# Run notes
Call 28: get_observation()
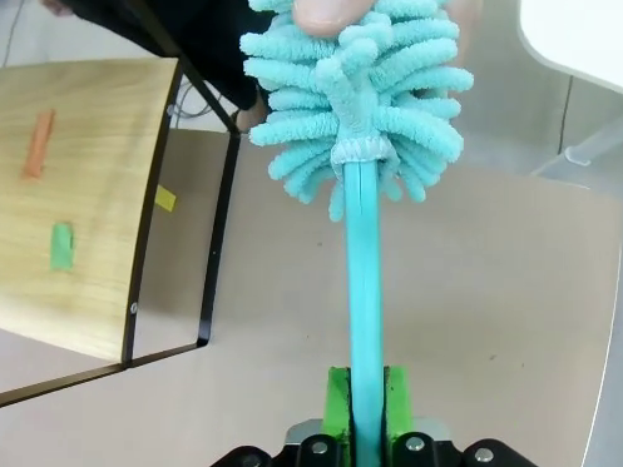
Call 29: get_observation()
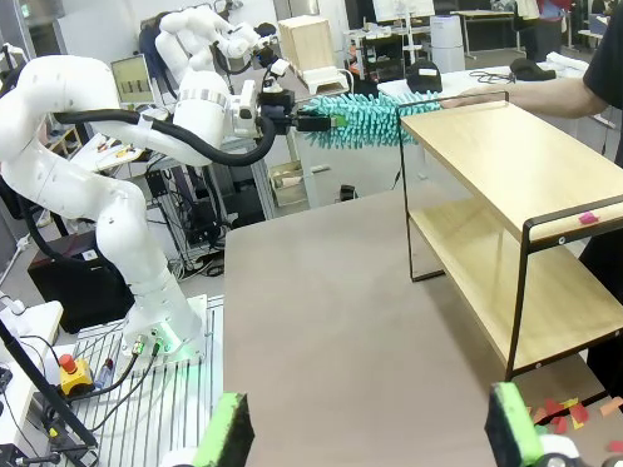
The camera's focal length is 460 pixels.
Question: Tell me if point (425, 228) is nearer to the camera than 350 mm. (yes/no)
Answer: no

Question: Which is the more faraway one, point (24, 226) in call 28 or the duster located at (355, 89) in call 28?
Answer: point (24, 226) in call 28

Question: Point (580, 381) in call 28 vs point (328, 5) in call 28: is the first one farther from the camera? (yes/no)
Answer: yes

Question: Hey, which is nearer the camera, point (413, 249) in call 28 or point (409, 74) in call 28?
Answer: point (409, 74) in call 28

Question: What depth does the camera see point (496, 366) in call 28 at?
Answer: 385 mm

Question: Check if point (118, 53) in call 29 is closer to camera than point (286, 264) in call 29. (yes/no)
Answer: no

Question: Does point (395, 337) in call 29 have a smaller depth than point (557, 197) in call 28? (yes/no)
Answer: no

